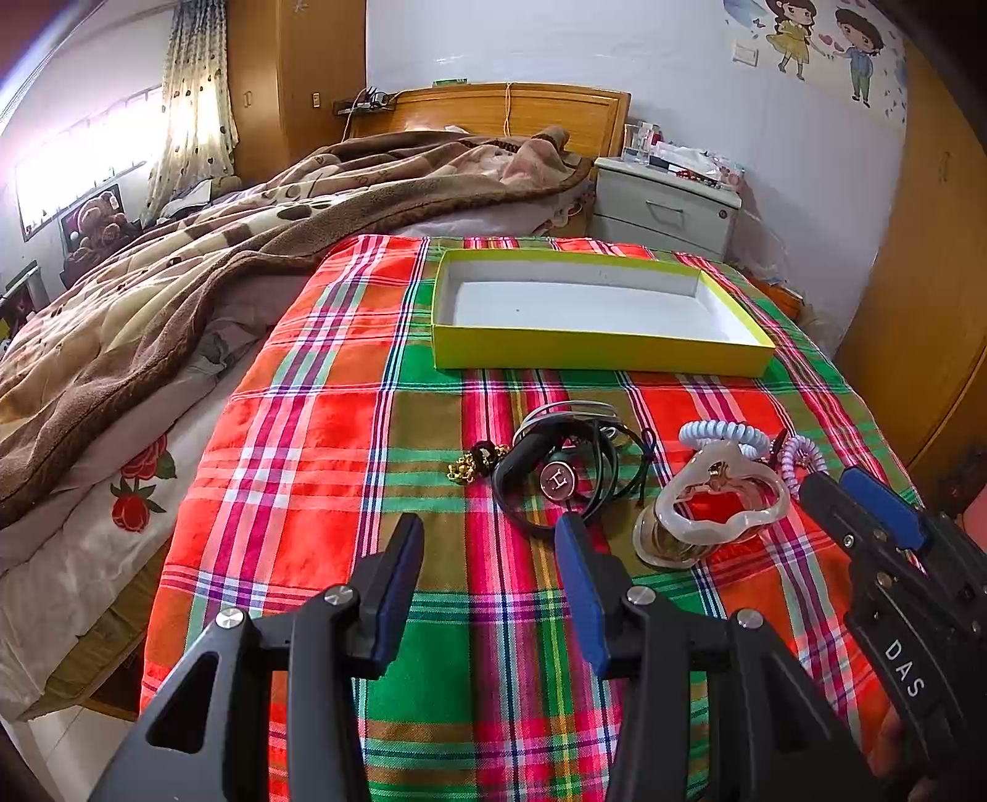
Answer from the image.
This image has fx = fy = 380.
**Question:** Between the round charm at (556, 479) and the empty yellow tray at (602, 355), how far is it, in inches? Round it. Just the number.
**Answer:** 4

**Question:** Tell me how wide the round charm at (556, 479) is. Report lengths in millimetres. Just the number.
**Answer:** 19

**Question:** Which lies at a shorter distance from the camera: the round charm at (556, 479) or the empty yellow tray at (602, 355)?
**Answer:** round charm

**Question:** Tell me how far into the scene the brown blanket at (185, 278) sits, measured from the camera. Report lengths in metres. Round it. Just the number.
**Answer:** 0.47

